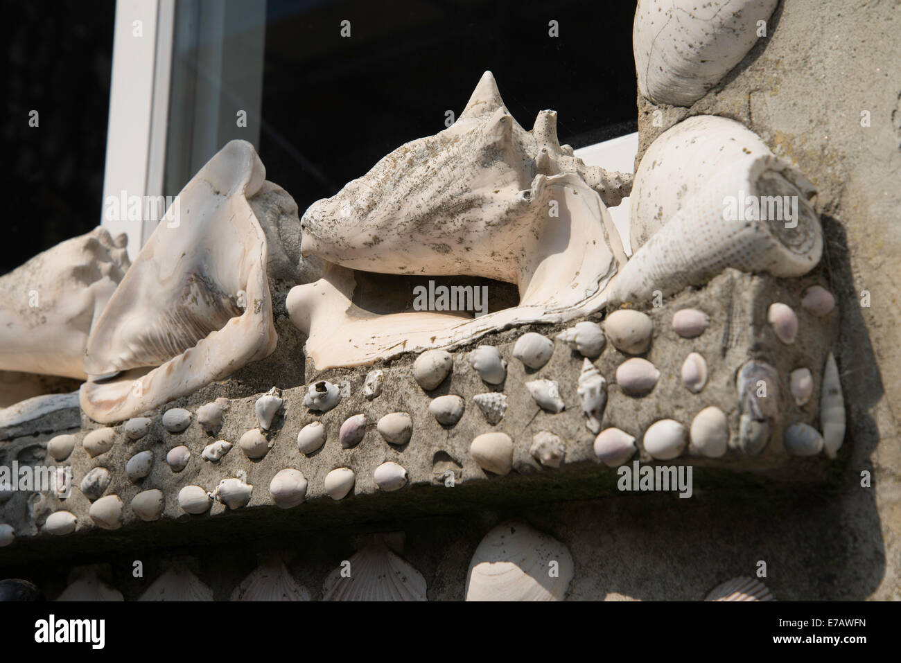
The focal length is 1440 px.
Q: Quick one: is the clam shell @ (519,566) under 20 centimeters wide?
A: Yes
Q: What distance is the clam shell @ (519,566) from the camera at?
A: Somewhere near 115.4 centimeters.
